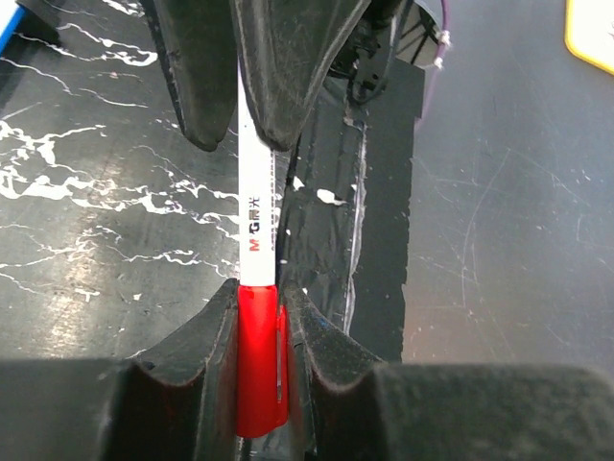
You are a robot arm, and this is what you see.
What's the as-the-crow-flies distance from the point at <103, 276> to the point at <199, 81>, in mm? 217 millimetres
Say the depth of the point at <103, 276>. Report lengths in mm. 290 millimetres
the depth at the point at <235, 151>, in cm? 35.7 centimetres
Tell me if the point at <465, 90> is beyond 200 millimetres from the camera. yes
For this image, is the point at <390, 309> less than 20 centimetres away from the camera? no
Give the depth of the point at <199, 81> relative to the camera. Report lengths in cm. 12.4 centimetres
